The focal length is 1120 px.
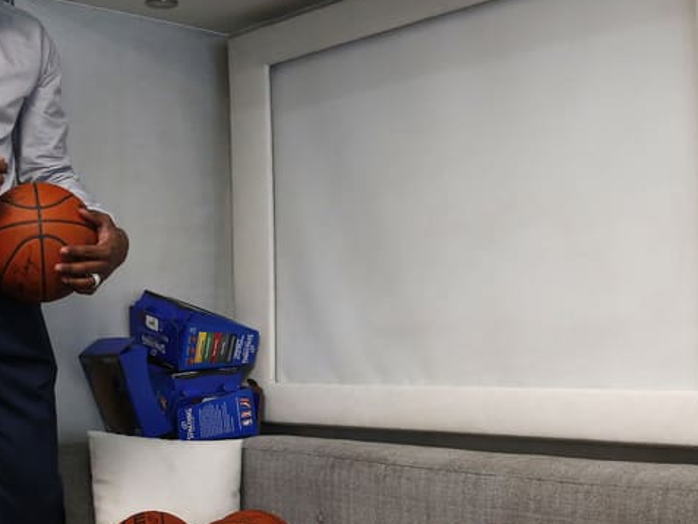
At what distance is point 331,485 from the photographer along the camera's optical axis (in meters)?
2.92

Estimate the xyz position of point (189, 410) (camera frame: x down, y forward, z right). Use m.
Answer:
(0.44, 3.26, -0.47)

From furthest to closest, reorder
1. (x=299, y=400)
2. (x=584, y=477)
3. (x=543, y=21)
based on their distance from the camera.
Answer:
(x=299, y=400) > (x=543, y=21) > (x=584, y=477)

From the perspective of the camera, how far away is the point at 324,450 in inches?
119

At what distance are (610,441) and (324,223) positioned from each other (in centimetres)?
122

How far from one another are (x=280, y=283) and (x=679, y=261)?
143cm

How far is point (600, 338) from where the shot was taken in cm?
283

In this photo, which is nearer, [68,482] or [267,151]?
[68,482]

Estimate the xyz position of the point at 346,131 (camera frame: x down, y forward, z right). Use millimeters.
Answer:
(-405, 3525, -14)

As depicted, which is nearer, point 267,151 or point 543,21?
point 543,21

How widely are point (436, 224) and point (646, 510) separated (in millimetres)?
1178

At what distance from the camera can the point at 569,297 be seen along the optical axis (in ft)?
9.54

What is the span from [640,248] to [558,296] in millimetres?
264

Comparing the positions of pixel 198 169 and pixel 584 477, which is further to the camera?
pixel 198 169

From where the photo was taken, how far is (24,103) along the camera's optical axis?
112 inches

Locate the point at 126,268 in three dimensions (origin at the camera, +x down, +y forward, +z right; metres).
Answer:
(0.02, 3.71, -0.75)

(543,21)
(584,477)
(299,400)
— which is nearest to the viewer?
(584,477)

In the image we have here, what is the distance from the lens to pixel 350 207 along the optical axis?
3.51 meters

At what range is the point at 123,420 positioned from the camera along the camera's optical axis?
3.42m

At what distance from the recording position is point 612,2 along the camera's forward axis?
9.32 feet

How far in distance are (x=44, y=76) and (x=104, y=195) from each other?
0.88 m

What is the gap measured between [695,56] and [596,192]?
40 centimetres

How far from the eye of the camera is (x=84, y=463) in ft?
10.1
